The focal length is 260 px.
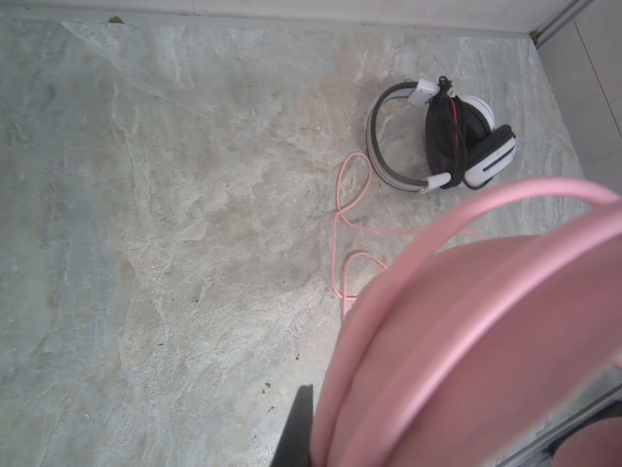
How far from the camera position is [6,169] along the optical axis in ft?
1.00

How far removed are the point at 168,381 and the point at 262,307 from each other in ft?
0.42

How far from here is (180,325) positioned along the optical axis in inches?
12.24

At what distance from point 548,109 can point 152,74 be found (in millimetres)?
783

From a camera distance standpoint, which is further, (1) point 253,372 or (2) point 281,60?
(2) point 281,60

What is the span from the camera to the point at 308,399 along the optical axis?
84 mm

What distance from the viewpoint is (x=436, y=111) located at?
422mm

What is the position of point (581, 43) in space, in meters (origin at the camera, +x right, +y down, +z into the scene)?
(0.614, -0.401, 0.606)

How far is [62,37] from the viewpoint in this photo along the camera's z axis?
1.167 feet

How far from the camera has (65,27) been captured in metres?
0.36

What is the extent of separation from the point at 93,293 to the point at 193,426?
18.2 cm

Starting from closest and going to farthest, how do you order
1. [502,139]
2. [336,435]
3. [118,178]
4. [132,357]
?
[336,435]
[132,357]
[118,178]
[502,139]

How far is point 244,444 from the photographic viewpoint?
298 mm

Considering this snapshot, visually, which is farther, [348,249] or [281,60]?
[281,60]

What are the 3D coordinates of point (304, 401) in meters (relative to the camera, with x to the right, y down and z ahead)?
(-0.002, 0.051, 0.081)

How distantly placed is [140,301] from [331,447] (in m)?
0.32

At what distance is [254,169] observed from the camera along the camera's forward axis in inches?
14.94

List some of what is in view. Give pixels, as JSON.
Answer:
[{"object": "pink cable", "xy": [334, 259]}]
